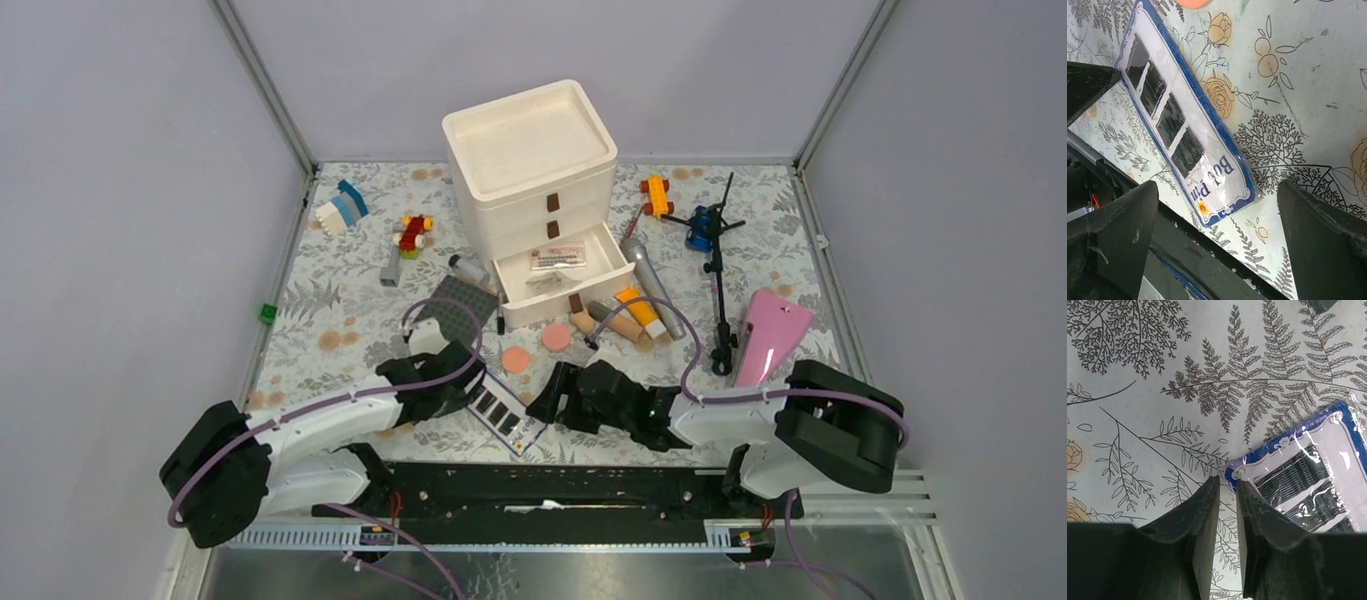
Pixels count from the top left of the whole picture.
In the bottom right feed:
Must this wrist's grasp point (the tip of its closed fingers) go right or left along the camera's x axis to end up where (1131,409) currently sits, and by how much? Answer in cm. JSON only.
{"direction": "left", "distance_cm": 4.8}

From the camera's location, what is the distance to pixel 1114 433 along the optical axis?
14.2 centimetres

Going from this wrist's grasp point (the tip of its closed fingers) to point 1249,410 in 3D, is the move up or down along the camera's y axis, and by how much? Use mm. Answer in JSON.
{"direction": "up", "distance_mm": 42}

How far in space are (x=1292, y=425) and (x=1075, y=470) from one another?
121mm

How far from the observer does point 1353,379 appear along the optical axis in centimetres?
14.3

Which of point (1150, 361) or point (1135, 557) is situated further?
point (1150, 361)

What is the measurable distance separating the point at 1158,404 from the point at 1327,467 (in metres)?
0.103

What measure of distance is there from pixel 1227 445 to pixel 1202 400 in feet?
0.091

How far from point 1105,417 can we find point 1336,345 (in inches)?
4.90

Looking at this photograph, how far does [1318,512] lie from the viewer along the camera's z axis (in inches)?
6.52

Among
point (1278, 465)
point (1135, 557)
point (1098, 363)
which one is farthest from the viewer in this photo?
point (1278, 465)

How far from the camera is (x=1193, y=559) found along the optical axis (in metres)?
0.067

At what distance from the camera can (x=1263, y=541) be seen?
65 millimetres

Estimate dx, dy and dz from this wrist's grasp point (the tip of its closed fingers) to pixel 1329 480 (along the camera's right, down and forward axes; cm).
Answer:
(6.4, -0.2, 1.1)

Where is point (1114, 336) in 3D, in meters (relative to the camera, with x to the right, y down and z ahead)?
(-0.048, -0.053, 0.128)

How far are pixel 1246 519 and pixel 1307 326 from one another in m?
0.102

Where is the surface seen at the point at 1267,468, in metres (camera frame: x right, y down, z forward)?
(0.029, 0.011, 0.154)

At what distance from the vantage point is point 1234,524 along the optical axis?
0.539 ft

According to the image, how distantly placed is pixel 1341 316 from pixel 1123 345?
0.108m

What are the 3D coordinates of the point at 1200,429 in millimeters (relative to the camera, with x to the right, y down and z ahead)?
(-9, -11, 145)

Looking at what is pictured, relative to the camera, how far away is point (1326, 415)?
147 mm

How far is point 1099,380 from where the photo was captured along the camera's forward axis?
0.438 ft

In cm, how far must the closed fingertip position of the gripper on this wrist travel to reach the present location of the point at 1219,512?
2.1

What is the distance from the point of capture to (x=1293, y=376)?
140mm

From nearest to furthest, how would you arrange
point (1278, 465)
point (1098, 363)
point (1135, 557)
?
point (1135, 557), point (1098, 363), point (1278, 465)
